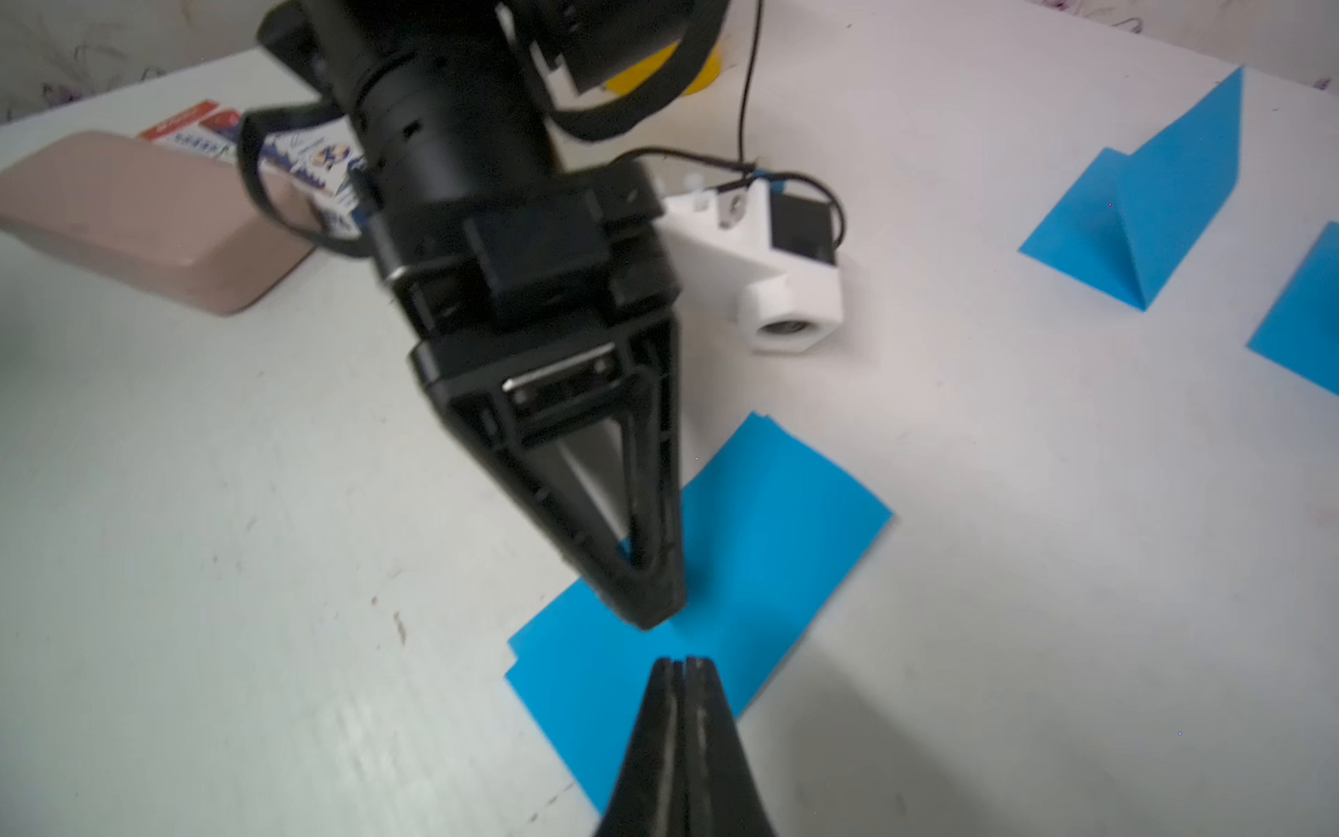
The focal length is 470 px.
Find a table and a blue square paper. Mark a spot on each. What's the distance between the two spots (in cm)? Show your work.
Table: pixel (1014, 506), depth ~ 16.6 cm
Blue square paper: pixel (769, 537), depth ~ 16.2 cm
Difference in the image plane ~ 8.8 cm
Depth difference = 16.6 - 16.2 = 0.4 cm
Distance = sqrt(difference in the image plane**2 + depth difference**2) = sqrt(8.8**2 + 0.4**2) = 8.8 cm
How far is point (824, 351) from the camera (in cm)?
20.3
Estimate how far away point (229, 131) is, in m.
0.281
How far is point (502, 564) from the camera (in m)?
0.160
